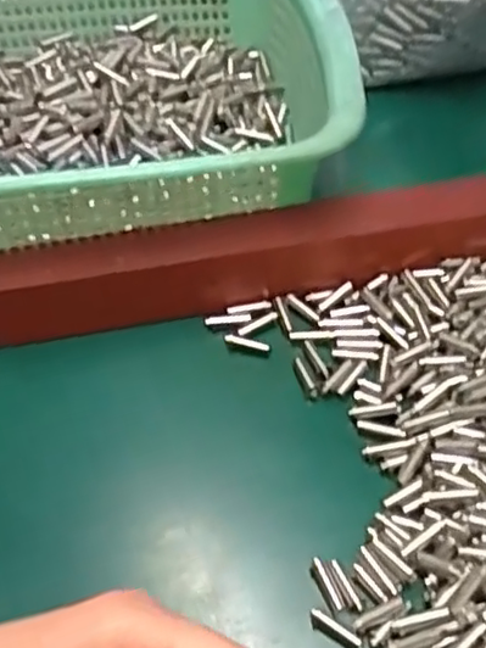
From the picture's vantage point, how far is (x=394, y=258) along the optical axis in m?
0.365

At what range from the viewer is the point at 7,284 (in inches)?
13.42

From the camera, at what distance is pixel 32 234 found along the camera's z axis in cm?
35.3

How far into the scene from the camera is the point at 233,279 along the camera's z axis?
354mm

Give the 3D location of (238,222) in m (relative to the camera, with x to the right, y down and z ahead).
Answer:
(-0.001, -0.046, 0.353)

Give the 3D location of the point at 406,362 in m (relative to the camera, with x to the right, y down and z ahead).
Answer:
(0.075, 0.018, 0.335)

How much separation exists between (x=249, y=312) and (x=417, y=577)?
0.149 m

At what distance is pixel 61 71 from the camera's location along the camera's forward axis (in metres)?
0.427

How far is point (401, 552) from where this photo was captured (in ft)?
0.902

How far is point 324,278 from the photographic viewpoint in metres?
0.365

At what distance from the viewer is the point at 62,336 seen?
1.199 feet

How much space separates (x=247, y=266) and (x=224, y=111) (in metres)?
0.112

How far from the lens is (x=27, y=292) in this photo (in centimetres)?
33.7

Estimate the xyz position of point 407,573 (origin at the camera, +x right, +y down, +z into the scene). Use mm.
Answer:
(61, 92, 269)

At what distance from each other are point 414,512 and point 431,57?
288 millimetres
